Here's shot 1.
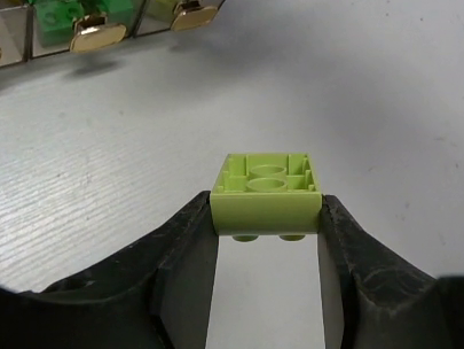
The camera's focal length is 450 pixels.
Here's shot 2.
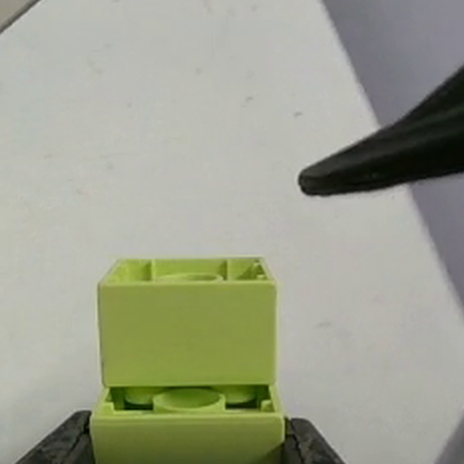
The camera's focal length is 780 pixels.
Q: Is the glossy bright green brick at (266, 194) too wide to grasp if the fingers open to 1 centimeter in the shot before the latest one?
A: Yes.
